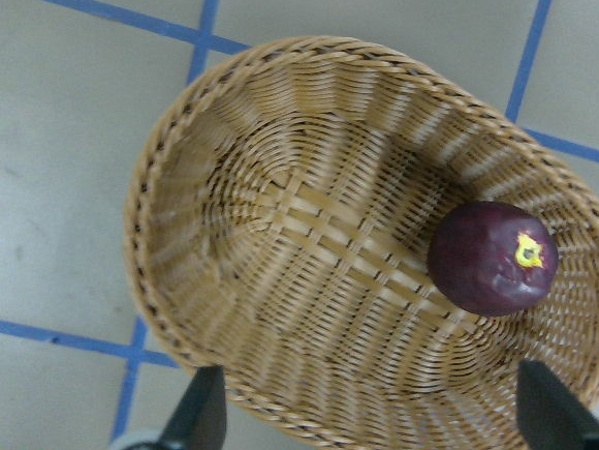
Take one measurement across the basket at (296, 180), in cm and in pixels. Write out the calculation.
Actual size ≈ 34.3 cm
Edge pixels: (156, 124), (594, 401)
Apparent size = √((594 - 156)² + (401 - 124)²) = 518 px
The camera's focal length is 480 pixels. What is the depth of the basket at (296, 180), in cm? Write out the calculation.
Depth = focal length · actual size / apparent size = 480 · 34.3 / 518 = 31.8 cm
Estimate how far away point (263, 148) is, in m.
0.34
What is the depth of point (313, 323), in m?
0.36
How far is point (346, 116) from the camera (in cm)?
34.2
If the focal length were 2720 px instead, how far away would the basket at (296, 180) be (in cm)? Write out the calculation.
Depth = focal length · actual size / apparent size = 2720 · 34.3 / 518 = 180.1 cm
